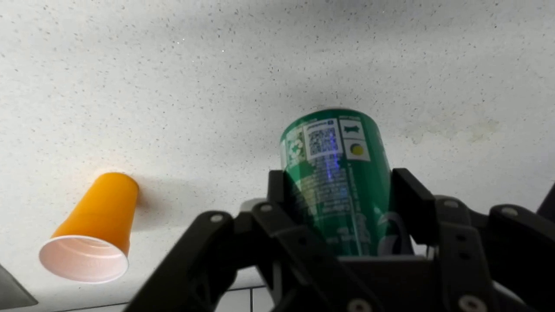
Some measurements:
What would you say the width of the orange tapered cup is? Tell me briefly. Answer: I'd say 8.2 centimeters.
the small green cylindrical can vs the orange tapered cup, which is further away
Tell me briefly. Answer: I think the orange tapered cup.
